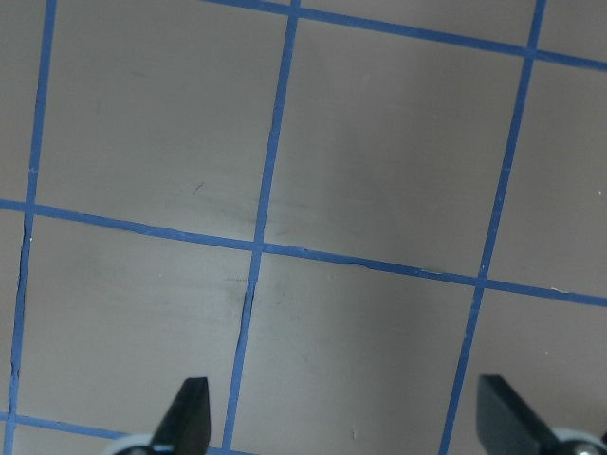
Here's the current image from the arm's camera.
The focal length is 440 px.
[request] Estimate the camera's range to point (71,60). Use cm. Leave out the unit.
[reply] 44.0
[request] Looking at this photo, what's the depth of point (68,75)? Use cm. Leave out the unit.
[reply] 44.1
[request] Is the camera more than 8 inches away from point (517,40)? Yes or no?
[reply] yes
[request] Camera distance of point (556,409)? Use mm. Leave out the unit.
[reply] 485
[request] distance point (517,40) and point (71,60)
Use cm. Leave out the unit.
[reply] 44.7
